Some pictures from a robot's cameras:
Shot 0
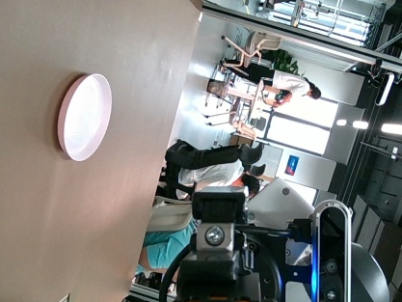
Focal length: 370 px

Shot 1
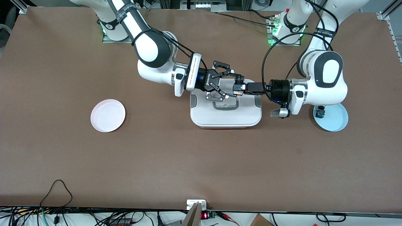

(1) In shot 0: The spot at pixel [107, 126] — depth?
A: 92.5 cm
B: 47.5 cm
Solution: A: 92.5 cm
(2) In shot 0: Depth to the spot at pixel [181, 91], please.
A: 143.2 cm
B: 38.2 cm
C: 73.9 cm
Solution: A: 143.2 cm
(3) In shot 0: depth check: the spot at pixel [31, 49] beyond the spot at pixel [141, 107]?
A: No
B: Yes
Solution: A: No
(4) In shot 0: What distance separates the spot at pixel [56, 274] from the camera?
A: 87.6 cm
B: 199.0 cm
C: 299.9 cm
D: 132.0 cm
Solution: A: 87.6 cm
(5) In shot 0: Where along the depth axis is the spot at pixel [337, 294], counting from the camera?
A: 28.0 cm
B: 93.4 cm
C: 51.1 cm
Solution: A: 28.0 cm
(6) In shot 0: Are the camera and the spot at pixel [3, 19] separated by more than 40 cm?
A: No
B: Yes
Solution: B: Yes
